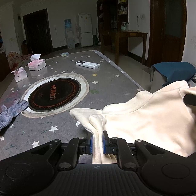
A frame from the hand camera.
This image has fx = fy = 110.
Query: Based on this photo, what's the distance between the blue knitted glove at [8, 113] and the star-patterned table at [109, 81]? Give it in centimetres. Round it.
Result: ~44 centimetres.
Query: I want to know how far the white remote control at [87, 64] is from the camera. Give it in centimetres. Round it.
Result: ~62 centimetres.
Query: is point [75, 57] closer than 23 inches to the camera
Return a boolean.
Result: False
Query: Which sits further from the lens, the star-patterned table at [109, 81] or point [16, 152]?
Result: The star-patterned table at [109, 81].
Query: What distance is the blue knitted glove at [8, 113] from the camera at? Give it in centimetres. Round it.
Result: ~33 centimetres.
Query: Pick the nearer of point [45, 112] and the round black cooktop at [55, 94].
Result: Point [45, 112].
